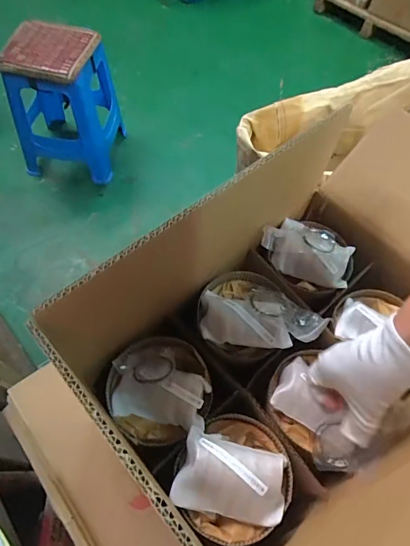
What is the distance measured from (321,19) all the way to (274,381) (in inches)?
93.53

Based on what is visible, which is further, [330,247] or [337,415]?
[330,247]

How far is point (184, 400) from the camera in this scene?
0.408 m

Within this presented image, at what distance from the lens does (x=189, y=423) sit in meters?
0.411

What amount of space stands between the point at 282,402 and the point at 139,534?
24.5 centimetres

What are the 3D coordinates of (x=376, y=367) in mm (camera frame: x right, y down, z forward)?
(153, 84, 344)

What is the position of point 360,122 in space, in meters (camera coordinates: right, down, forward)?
(0.414, -0.401, 1.028)

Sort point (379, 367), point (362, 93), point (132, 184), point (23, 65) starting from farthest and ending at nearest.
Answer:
point (132, 184)
point (23, 65)
point (362, 93)
point (379, 367)

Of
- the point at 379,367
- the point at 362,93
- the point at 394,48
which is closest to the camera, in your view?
the point at 379,367

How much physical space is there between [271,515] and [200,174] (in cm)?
133.9

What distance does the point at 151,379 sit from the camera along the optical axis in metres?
0.414

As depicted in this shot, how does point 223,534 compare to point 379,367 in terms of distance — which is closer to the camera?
point 379,367

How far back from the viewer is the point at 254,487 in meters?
0.372

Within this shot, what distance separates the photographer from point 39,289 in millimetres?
1293

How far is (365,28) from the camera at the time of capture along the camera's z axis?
2019 millimetres

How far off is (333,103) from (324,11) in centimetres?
171.5

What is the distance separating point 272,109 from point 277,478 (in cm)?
77.6

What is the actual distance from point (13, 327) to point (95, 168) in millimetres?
695

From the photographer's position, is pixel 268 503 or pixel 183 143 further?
pixel 183 143

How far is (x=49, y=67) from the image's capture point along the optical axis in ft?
3.900

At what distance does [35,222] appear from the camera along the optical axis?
1424mm

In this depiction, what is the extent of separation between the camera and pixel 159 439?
41.6 cm

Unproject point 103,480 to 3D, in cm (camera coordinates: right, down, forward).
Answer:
(-13.1, 26.7, 49.3)
